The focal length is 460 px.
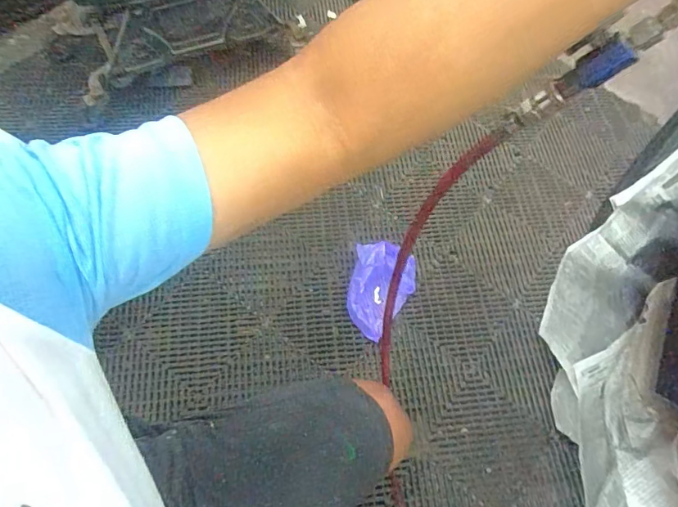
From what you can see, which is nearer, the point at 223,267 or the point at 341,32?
the point at 341,32

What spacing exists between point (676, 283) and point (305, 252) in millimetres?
716

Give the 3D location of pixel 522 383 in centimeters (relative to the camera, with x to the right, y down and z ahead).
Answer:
(38.9, 27.6, 98.7)

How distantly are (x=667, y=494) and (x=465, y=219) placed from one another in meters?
0.76

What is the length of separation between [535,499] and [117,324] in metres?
0.90

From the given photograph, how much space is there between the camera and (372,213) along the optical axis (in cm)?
116.3

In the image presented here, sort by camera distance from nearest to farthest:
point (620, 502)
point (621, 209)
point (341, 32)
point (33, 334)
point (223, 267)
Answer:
1. point (33, 334)
2. point (341, 32)
3. point (620, 502)
4. point (621, 209)
5. point (223, 267)

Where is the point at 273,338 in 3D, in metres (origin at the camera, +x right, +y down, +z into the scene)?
(-0.141, 0.181, 0.993)

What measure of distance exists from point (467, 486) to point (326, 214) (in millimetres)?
660

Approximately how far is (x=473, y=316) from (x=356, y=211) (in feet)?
1.23

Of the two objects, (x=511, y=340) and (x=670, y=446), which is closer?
(x=670, y=446)

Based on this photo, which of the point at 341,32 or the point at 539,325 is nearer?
the point at 341,32

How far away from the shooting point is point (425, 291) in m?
1.06

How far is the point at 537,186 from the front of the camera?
121.7 cm

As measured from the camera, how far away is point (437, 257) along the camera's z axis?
3.615ft

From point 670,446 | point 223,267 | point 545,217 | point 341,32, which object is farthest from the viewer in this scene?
point 545,217

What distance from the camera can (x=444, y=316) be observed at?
1.05 meters

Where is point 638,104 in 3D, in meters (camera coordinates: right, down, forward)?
(0.881, -0.440, 1.367)

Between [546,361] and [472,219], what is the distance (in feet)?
1.21

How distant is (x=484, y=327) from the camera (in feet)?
3.41

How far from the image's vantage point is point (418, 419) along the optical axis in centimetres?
93.6

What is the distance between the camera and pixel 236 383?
0.95m

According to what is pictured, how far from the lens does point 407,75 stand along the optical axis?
0.27 meters
